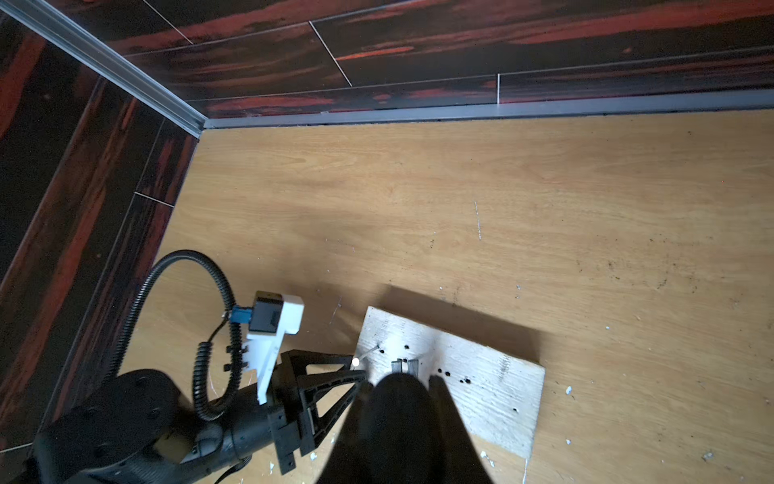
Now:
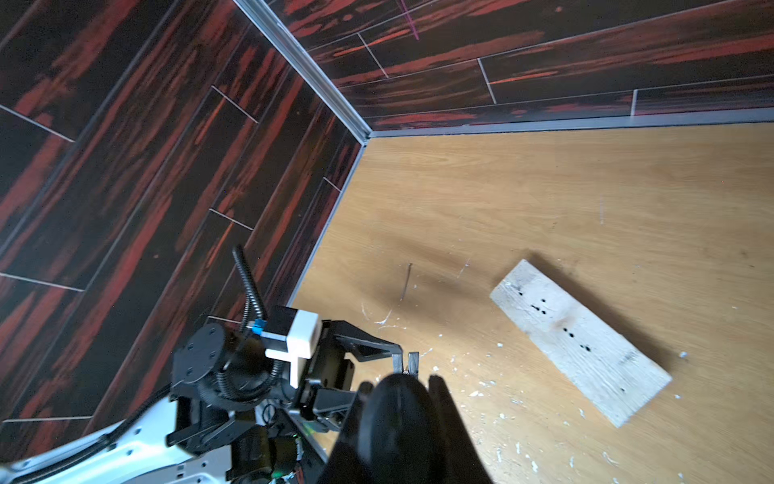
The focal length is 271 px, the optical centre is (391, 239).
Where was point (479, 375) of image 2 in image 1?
hidden
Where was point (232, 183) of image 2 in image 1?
out of view
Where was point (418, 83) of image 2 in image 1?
[242, 54]
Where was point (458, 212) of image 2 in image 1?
[323, 233]
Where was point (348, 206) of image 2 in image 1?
[180, 232]
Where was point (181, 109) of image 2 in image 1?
out of view
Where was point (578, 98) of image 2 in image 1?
[441, 82]
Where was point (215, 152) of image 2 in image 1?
out of view
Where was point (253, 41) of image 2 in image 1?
out of view
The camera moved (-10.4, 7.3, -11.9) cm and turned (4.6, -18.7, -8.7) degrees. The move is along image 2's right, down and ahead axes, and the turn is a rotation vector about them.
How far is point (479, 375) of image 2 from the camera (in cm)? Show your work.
Same point in image 1: hidden, so can't triangulate
Depth ≈ 43.2 cm
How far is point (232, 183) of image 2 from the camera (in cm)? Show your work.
Same point in image 1: out of view, so can't triangulate
Depth ≈ 66.7 cm
